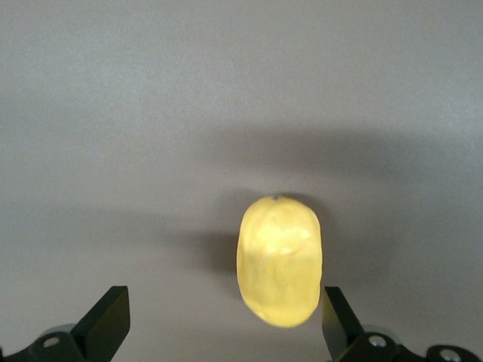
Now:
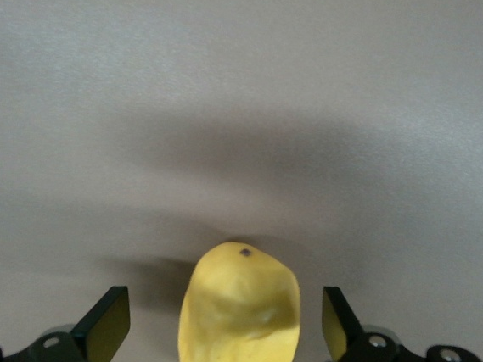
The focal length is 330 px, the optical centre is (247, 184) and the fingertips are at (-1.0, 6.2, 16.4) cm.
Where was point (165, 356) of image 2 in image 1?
[233, 299]
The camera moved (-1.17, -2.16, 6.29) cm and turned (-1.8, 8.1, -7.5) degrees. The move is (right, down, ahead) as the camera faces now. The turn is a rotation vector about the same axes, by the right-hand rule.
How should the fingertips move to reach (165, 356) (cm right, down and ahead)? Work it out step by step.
Same point in image 1: (233, 299)
Lens distortion: small
With the camera's turn undone = (233, 299) rotated by (1.8, -8.1, 7.5) degrees = (172, 284)
Parallax in y = 284 - 356 = -72 px
Pixels from centre = 284 - 184 = 100 px
Depth = (focal length × move down - pixels from centre × move ahead) / parallax = (330 × (-2.16) - 100 × 6.29) / (-72) = (-712.8 - 629) / (-72) = -1341.8 / (-72) = 18.6 cm
Right of the camera = (x - centre x) × depth / focal length = (165 - 247) × 18.6 / 330 = -4.6 cm
Down from the camera = (y - centre y) × depth / focal length = (356 - 184) × 18.6 / 330 = 9.7 cm
Offset = (right, down, depth) - fingertips = (-4.6, 9.7, 18.6) - (-1.0, 6.2, 16.4) = (-3.6, 3.5, 2.2) cm
Between the fingers? no
